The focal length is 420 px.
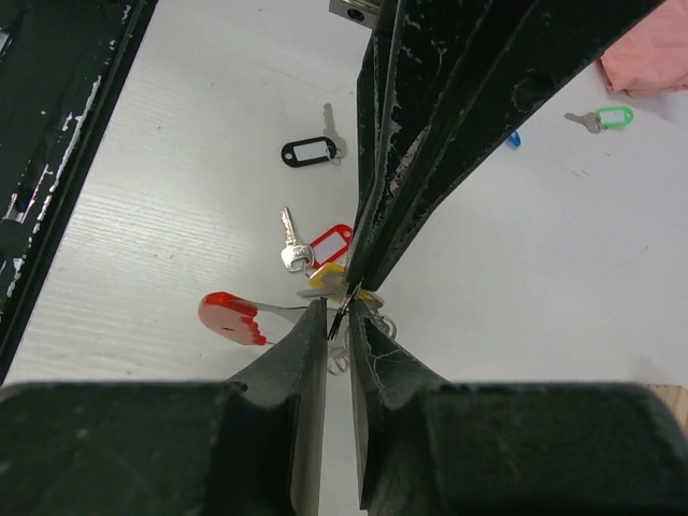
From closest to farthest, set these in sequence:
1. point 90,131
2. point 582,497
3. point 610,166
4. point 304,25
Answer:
point 582,497
point 90,131
point 304,25
point 610,166

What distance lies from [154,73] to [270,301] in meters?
0.199

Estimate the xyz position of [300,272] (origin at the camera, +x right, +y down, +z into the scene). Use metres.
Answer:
(-0.033, 0.010, 0.324)

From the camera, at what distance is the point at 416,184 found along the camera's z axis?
113 millimetres

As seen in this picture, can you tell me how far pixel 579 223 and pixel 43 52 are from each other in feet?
1.642

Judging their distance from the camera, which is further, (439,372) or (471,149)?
(439,372)

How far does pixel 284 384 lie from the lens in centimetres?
7.7

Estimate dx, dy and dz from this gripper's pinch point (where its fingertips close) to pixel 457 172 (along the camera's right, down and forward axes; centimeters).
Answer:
(3.1, -3.9, -4.0)

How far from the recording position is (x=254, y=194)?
1.072ft

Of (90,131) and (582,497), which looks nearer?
(582,497)

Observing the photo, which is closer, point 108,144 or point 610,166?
point 108,144

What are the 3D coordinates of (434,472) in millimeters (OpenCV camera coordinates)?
(8, 19, 37)

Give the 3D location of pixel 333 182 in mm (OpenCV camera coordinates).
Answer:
(-8, -65, 353)

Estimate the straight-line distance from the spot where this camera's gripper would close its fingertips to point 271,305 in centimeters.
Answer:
16.5

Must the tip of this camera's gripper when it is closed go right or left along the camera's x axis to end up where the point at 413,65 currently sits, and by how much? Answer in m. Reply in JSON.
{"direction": "right", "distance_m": 0.017}

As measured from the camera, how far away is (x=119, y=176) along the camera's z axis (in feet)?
0.971

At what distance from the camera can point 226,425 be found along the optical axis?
38mm

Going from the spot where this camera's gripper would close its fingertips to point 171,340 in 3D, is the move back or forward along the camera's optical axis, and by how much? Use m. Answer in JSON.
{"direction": "forward", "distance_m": 0.132}

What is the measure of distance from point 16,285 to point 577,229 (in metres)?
0.490

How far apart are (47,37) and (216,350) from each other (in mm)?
256

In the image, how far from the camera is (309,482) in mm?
83

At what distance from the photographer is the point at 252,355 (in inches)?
11.71

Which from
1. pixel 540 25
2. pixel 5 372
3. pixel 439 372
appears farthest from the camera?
pixel 439 372

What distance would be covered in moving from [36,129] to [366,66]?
0.848ft

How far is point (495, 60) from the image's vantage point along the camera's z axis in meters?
0.089

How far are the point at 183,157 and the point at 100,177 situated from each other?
5.8cm

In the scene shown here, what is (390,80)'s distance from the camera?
9.8 cm
